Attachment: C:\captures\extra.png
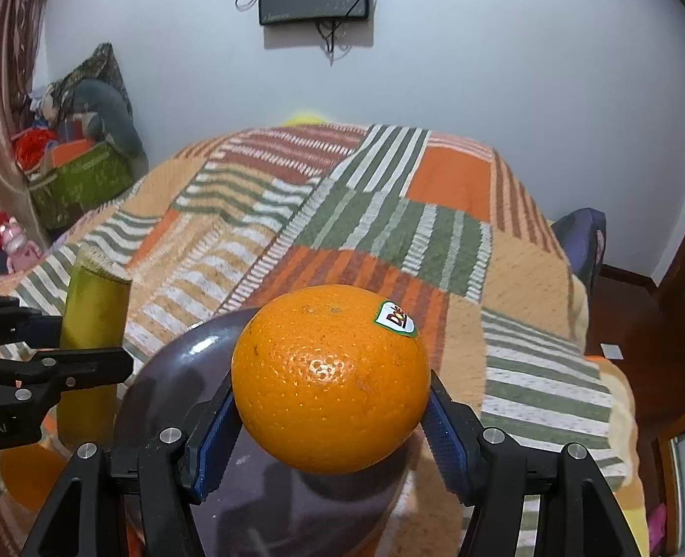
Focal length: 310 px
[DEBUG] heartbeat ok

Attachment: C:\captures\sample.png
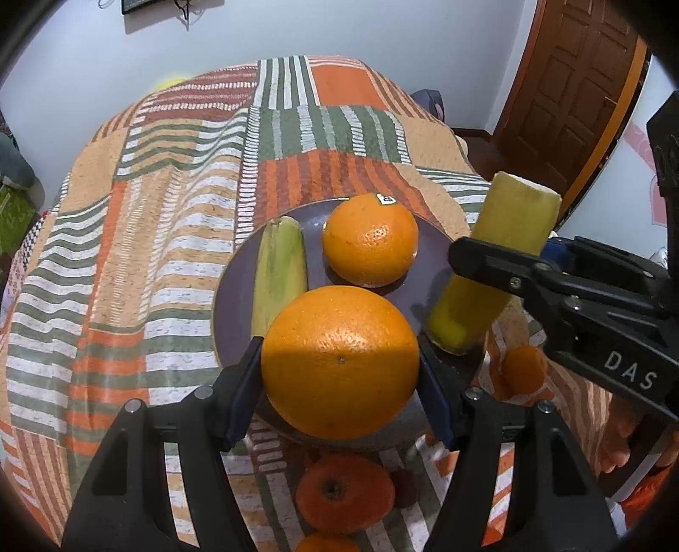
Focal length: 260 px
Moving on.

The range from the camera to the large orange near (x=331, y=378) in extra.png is 8 cm.
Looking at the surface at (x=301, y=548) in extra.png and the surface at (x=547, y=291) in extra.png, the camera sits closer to the surface at (x=301, y=548) in extra.png.
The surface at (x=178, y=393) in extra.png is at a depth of 18 cm.
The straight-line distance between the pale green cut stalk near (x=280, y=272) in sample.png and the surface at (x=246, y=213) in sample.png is 10 cm.
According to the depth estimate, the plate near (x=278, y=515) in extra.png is 12 cm from the camera.
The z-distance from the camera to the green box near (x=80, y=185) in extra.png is 96 cm.
